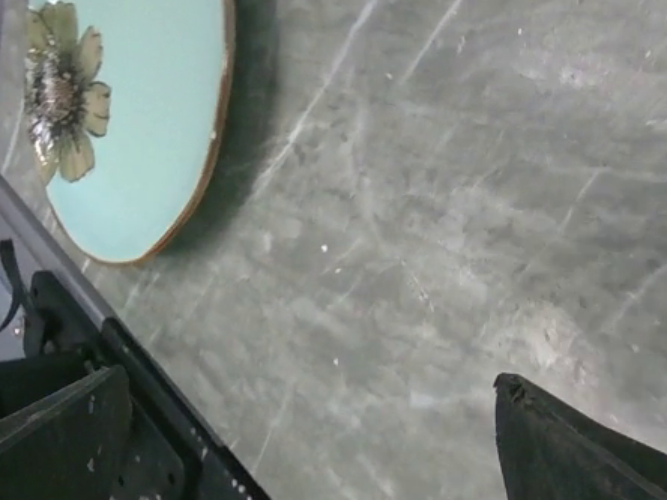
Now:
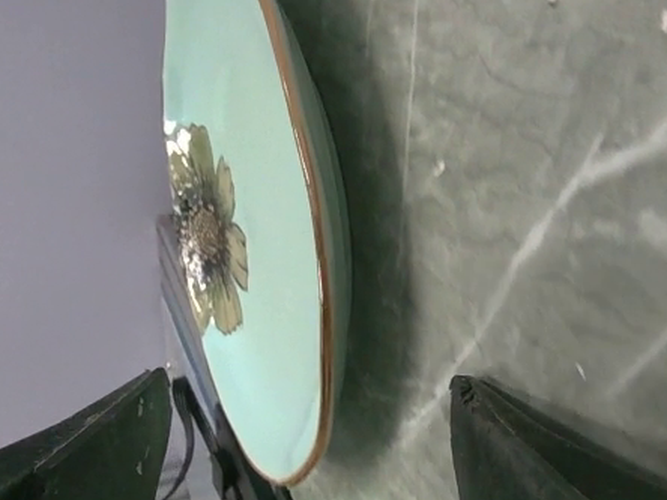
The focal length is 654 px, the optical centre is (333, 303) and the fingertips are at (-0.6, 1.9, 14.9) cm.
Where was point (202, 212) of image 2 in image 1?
[55, 81]
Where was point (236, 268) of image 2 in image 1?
[93, 120]
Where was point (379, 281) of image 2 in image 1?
[248, 81]
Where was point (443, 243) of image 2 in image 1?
[305, 35]
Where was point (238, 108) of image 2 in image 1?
out of view
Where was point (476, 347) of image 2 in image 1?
[324, 92]
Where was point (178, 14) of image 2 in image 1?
out of view
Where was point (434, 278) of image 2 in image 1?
[295, 59]
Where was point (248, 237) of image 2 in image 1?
[114, 88]
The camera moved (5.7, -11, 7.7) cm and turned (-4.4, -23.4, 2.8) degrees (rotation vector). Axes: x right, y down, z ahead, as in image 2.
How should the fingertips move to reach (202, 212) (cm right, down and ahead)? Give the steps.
In image 1: (55, 81)
Lens distortion: small
Without the rotation = (55, 81) rotated by (4.4, 23.4, -2.8) degrees = (323, 51)
Disparity in y = 51 - 212 = -161 px
Pixels from centre = 51 - 303 = -252 px
Depth = (focal length × move down - pixels from centre × move ahead) / disparity = (654 × (-11) - (-252) × 7.7) / (-161) = (-7194 - (-1940.4)) / (-161) = -5253.6 / (-161) = 32.6 cm
Right of the camera = (x - centre x) × depth / focal length = (202 - 333) × 32.6 / 654 = -6.5 cm
Down from the camera = (y - centre y) × depth / focal length = (212 - 303) × 32.6 / 654 = -4.5 cm
Offset = (right, down, depth) - fingertips = (-6.5, -4.5, 32.6) - (-0.6, 1.9, 14.9) = (-5.9, -6.4, 17.7) cm
If I closed now, would that point be between the fingertips? no
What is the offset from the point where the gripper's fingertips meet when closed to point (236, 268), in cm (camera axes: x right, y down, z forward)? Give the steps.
In image 1: (93, 120)
Lens distortion: small
Without the rotation = (93, 120) rotated by (4.4, 23.4, -2.8) degrees = (359, 83)
Disparity in y = 83 - 268 = -185 px
Pixels from centre = 83 - 303 = -220 px
Depth = (focal length × move down - pixels from centre × move ahead) / disparity = (654 × (-11) - (-220) × 7.7) / (-185) = (-7194 - (-1694)) / (-185) = -5500 / (-185) = 29.7 cm
Right of the camera = (x - centre x) × depth / focal length = (236 - 333) × 29.7 / 654 = -4.4 cm
Down from the camera = (y - centre y) × depth / focal length = (268 - 303) × 29.7 / 654 = -1.6 cm
Offset = (right, down, depth) - fingertips = (-4.4, -1.6, 29.7) - (-0.6, 1.9, 14.9) = (-3.8, -3.5, 14.8) cm
If I closed now, would that point be between the fingertips? no
